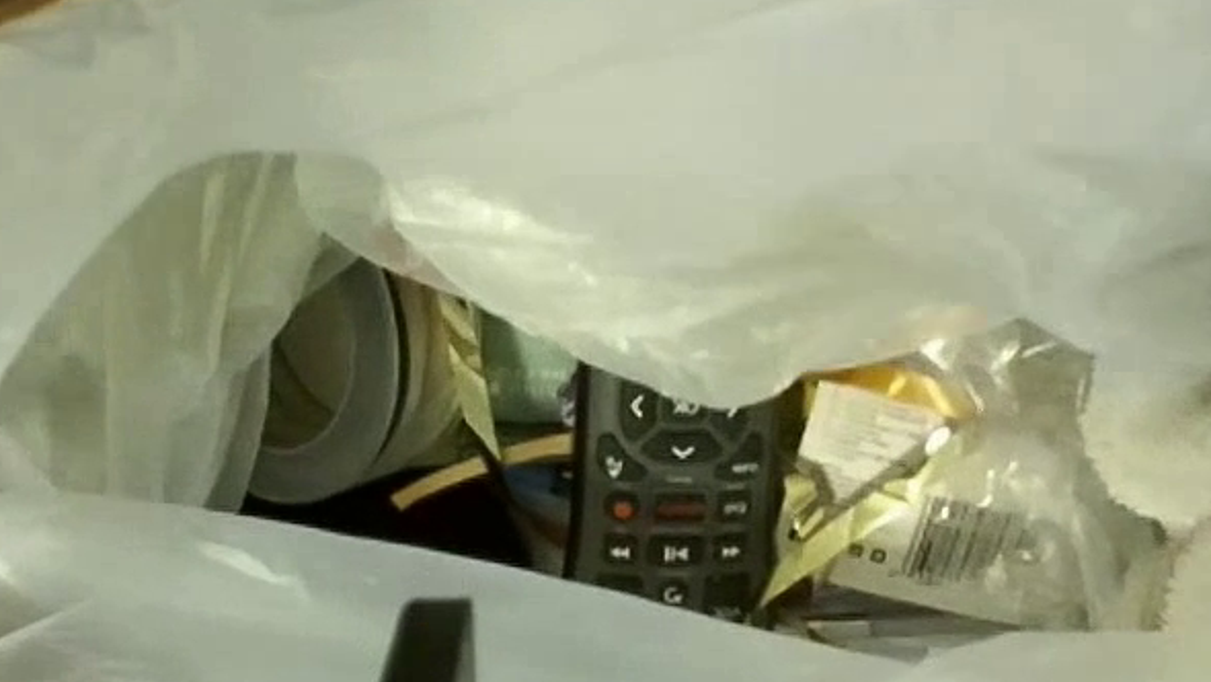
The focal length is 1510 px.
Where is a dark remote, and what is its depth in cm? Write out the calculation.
Position in the image: (680, 477)
Endpoints: (574, 479), (777, 513)
Span in pixels = √((777 - 574)² + (513 - 479)²) = 206 px
Real span ≈ 4.7 cm
Depth = focal length · real span / span in pixels = 1510 · 4.7 / 206 = 34.5 cm
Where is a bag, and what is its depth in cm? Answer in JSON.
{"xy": [807, 81], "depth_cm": 19.3}
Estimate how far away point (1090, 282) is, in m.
0.22
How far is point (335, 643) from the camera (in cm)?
27.9
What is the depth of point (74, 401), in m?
0.30
